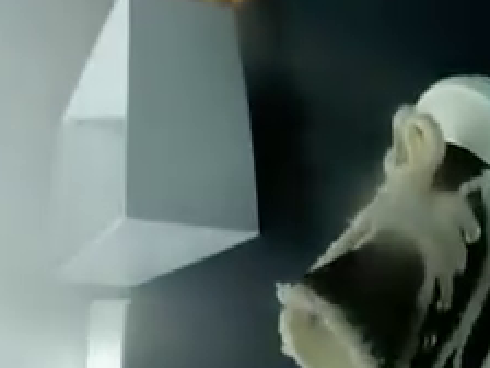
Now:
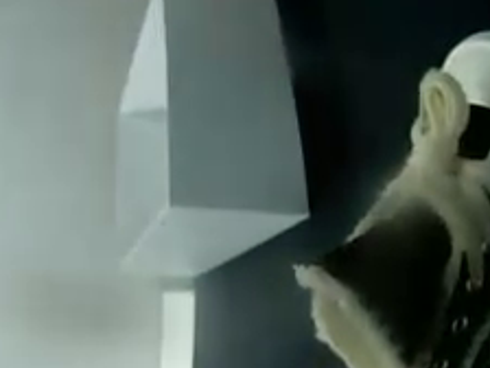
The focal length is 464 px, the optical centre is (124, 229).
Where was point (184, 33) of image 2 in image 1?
[148, 47]
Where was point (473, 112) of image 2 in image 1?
[448, 150]
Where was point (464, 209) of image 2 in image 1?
[437, 237]
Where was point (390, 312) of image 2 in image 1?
[371, 328]
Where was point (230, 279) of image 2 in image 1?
[168, 291]
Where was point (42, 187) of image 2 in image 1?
out of view
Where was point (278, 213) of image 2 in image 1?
[228, 230]
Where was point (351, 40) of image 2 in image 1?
[314, 68]
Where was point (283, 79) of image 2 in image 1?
[240, 100]
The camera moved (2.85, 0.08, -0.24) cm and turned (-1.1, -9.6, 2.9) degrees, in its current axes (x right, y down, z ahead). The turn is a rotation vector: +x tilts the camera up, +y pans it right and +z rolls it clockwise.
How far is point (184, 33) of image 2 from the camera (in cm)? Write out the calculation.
Match in image 1: (148, 47)
Lens distortion: too large to triangulate
Depth: about 44.8 cm
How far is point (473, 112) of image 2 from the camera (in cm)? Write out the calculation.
Match in image 1: (448, 150)
Lens distortion: too large to triangulate
Depth: about 15.6 cm
